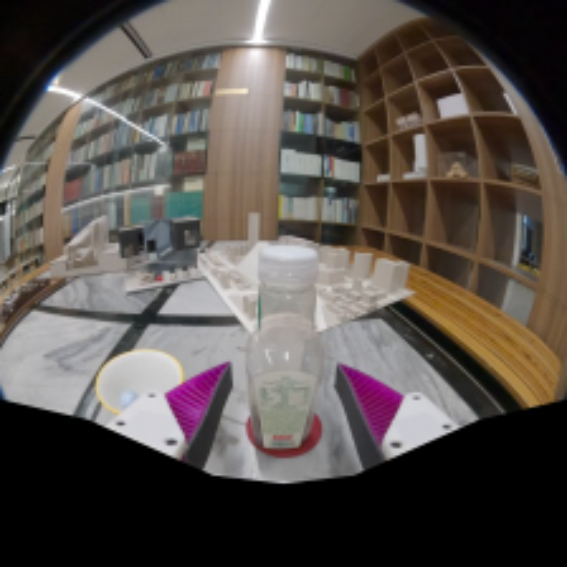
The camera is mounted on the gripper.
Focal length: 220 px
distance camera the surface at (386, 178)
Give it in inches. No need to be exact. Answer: About 73 in.
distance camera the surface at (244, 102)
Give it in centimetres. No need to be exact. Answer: About 172 cm.
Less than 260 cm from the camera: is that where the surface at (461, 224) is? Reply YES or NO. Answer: YES.
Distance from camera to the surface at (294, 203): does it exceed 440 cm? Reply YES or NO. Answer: NO.
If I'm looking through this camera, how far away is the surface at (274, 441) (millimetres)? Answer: About 174 mm.
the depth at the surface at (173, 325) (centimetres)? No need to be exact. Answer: About 43 cm.
